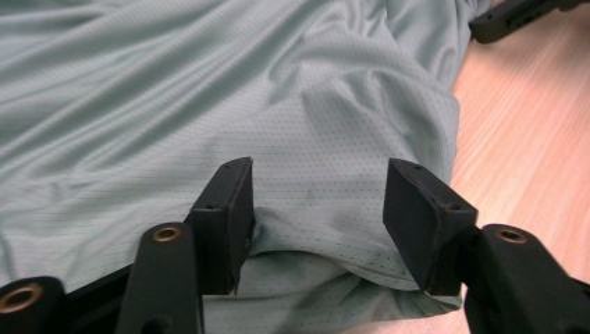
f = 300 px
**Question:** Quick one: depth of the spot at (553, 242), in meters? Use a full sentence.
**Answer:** The camera sees the spot at (553, 242) at a depth of 0.142 m.

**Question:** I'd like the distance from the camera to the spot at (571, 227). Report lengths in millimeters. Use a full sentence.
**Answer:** In camera coordinates, the spot at (571, 227) has a depth of 147 mm.

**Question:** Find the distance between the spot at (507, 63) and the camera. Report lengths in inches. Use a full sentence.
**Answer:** The spot at (507, 63) has a depth from the camera of 8.0 in.

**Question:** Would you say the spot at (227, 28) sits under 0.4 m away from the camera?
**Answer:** yep

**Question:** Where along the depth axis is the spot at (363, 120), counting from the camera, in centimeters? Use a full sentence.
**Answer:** The camera sees the spot at (363, 120) at a depth of 13.6 cm.

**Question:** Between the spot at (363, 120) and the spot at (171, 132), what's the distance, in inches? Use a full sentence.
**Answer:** The straight-line distance between the spot at (363, 120) and the spot at (171, 132) is 3.8 in.

